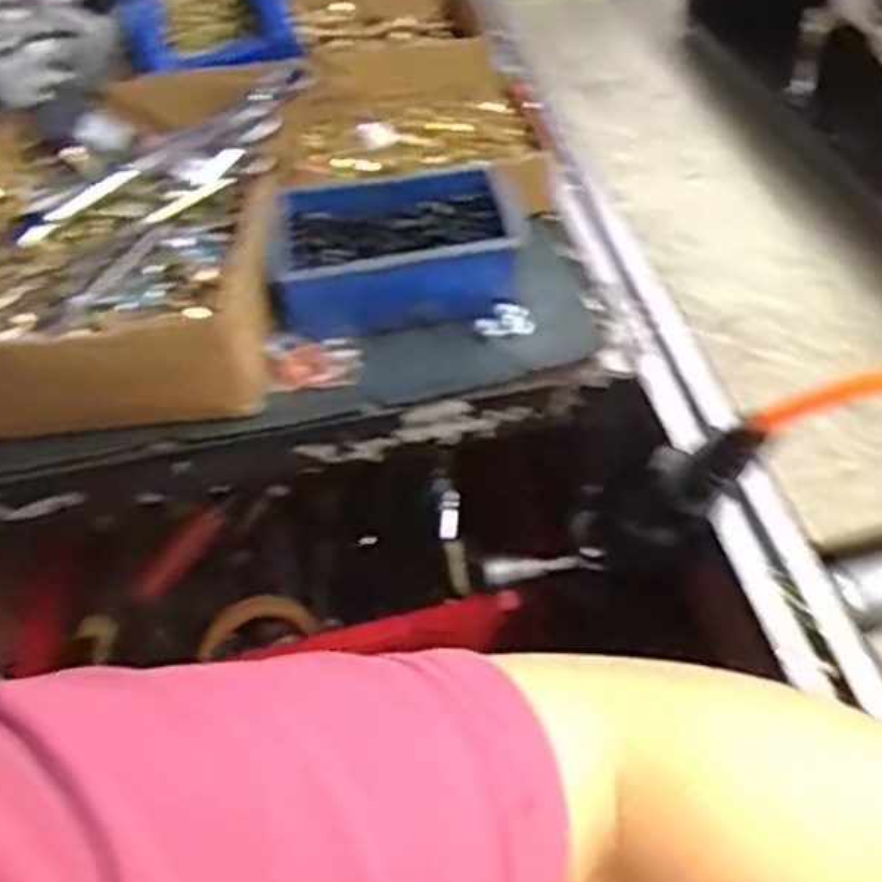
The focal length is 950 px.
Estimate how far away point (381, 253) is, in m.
0.549
